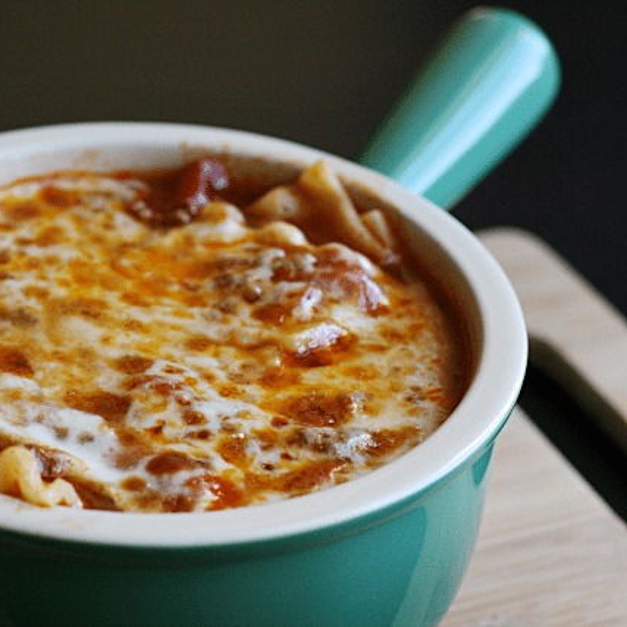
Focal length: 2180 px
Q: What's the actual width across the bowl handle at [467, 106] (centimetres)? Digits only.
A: 2.5
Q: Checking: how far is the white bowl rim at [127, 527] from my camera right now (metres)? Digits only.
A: 0.330
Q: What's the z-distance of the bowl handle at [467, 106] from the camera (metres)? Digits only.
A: 0.447
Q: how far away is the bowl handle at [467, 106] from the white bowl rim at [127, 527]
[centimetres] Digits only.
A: 15.5
